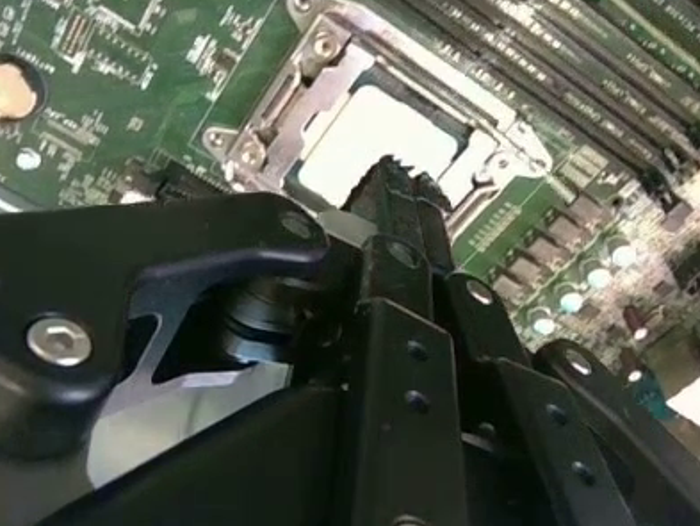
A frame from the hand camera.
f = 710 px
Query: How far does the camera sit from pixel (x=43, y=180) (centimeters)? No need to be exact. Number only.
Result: 25
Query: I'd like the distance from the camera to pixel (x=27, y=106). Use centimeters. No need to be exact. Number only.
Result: 23
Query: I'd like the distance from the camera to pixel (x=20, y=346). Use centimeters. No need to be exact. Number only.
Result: 7
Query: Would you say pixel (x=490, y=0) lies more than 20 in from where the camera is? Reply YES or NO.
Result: NO
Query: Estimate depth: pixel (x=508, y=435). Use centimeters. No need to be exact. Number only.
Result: 9
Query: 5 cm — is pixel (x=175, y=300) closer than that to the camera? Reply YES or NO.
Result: NO
